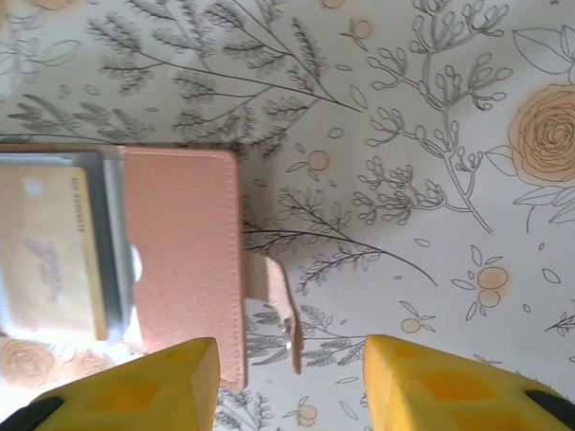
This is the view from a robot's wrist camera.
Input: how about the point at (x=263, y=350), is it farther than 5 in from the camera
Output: yes
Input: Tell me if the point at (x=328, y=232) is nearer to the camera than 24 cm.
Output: yes
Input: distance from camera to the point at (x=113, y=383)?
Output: roughly 7.0 cm
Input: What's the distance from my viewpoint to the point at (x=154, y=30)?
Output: roughly 15.6 cm
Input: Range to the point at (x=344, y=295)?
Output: roughly 17.6 cm
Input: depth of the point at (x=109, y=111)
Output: roughly 16.7 cm
